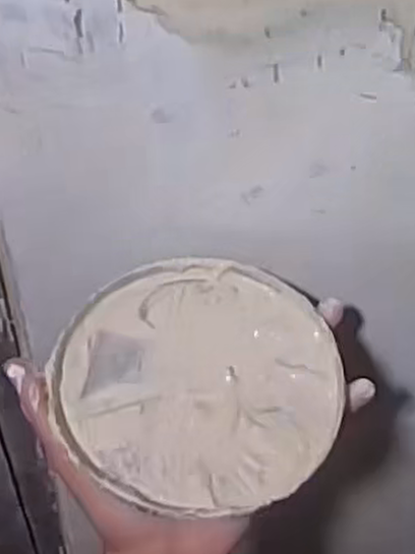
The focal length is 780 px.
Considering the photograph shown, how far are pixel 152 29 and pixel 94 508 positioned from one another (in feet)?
0.771

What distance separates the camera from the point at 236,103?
1.298ft

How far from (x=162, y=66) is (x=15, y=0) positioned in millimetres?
75

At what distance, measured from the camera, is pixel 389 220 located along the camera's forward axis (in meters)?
0.437

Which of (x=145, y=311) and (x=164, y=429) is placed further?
(x=145, y=311)

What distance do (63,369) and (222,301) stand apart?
98 mm

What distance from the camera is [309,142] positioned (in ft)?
1.335

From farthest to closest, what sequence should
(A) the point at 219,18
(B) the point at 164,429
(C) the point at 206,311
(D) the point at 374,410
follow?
1. (D) the point at 374,410
2. (C) the point at 206,311
3. (B) the point at 164,429
4. (A) the point at 219,18

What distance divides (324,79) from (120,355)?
182mm

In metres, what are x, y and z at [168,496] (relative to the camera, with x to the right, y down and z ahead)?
(-0.019, 0.106, 0.378)

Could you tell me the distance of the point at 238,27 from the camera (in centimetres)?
36.6

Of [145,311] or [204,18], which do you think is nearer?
[204,18]

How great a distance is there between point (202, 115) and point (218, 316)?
0.115 meters

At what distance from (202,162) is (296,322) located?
0.104m

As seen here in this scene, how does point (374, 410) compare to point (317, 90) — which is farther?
point (374, 410)

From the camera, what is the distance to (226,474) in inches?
15.29

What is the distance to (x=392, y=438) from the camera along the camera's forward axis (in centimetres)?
58.9

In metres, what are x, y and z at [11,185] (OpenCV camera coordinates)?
(-0.114, -0.053, 0.455)

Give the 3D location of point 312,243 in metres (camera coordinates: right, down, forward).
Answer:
(0.062, -0.020, 0.455)

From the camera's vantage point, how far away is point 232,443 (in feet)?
1.305

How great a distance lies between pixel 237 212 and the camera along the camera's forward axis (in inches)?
17.64

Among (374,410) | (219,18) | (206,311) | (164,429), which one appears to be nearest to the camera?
(219,18)

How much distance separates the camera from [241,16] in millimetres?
362
